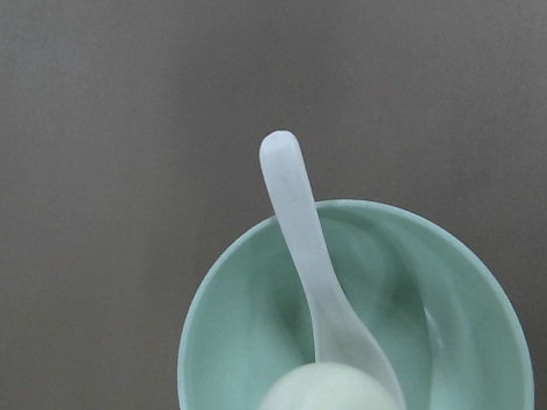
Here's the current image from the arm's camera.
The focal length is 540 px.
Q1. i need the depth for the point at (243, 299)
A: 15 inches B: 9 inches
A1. B

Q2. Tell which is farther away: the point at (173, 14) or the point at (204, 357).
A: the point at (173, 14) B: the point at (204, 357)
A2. A

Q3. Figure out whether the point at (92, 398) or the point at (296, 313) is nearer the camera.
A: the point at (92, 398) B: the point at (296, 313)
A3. B

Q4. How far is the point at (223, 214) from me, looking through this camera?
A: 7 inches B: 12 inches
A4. B

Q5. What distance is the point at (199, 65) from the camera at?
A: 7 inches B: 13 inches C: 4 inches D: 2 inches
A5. B

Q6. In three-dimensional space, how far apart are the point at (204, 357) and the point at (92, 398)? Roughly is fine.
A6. 4 inches

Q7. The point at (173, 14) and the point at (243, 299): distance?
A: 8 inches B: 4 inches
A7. A

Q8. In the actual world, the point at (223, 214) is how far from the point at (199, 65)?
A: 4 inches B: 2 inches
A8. A

